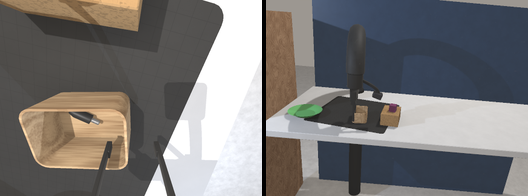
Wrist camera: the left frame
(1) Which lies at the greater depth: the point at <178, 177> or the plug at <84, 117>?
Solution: I'd go with the point at <178, 177>.
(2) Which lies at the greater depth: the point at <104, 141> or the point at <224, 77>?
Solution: I'd go with the point at <104, 141>.
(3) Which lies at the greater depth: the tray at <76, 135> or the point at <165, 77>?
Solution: I'd go with the tray at <76, 135>.
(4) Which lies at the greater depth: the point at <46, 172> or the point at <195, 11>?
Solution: I'd go with the point at <46, 172>.
